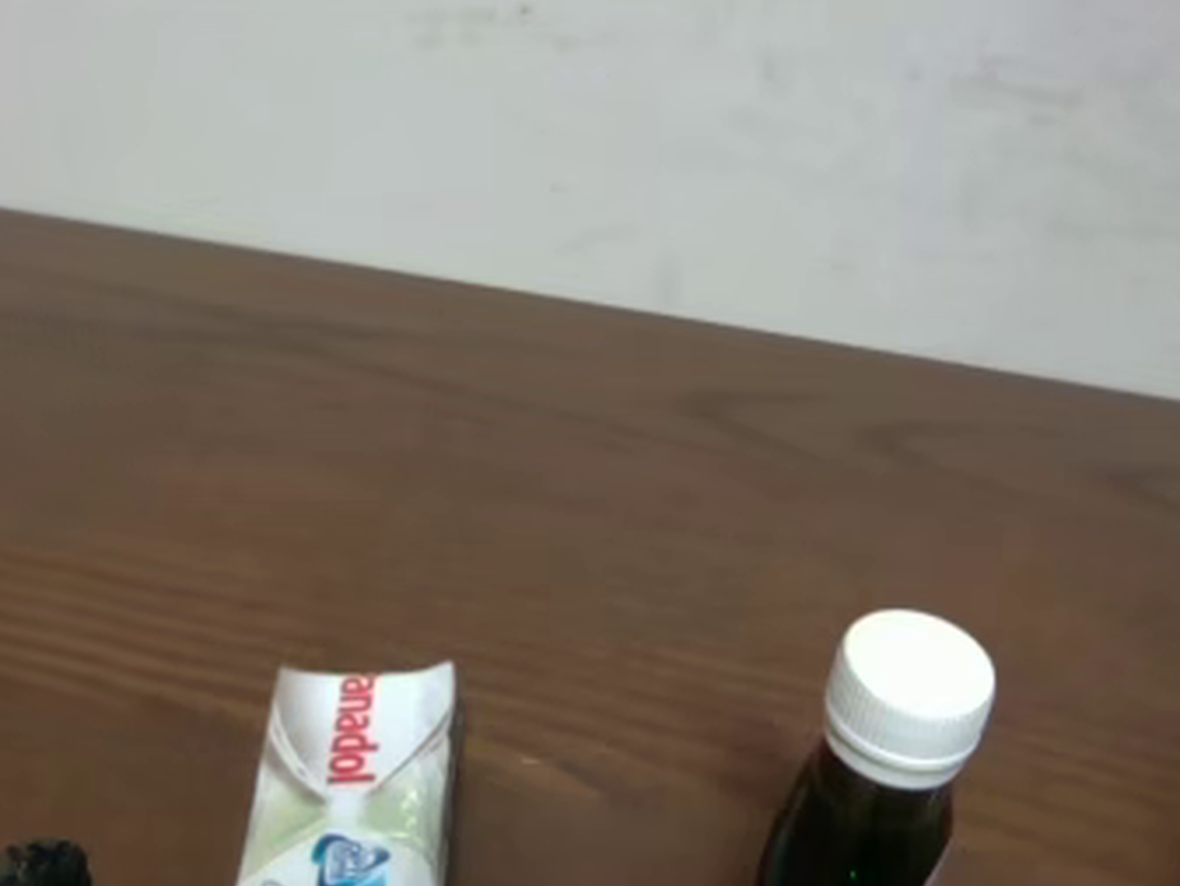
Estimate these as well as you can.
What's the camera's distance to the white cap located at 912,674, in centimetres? Roughly 21.3 centimetres
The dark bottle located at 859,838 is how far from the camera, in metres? Roughly 0.220 metres
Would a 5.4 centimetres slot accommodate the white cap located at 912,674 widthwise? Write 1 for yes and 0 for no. 1
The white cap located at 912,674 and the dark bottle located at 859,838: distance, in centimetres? Roughly 3.5 centimetres
